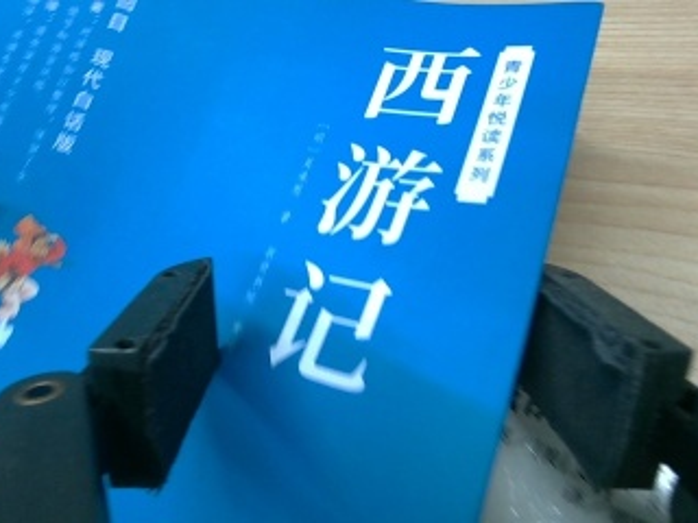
Tell me if the spot at pixel <384, 38> is beyond 21 centimeters from the camera.
no
I'm trying to figure out if the spot at pixel <308, 149> or the spot at pixel <618, 70> is closer to the camera. Which?
spot at pixel <308, 149>
What's the z-distance of the spot at pixel <363, 288> from the camera (centimeters)? Leave out the unit.
8.5
farther from camera: the spot at pixel <77, 79> than the spot at pixel <302, 310>?
yes
